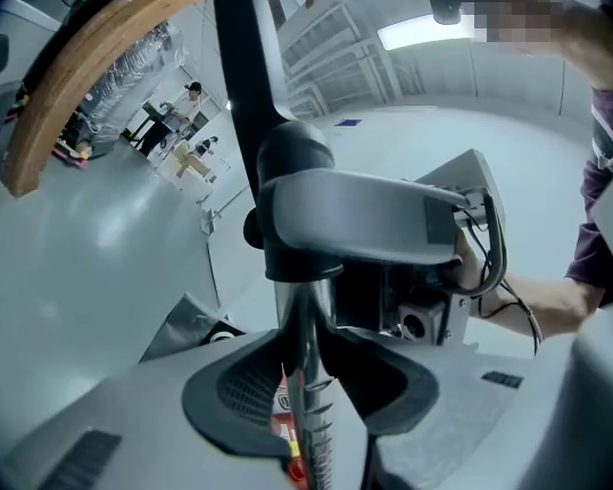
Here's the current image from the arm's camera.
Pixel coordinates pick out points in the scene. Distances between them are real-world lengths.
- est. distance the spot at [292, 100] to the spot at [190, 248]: 271 cm
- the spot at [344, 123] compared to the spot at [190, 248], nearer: the spot at [190, 248]
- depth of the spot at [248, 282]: 92 cm
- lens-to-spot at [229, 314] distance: 89 cm
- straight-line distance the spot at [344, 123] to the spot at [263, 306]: 173 cm
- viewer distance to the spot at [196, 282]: 99 cm
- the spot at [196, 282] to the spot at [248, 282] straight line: 40 cm
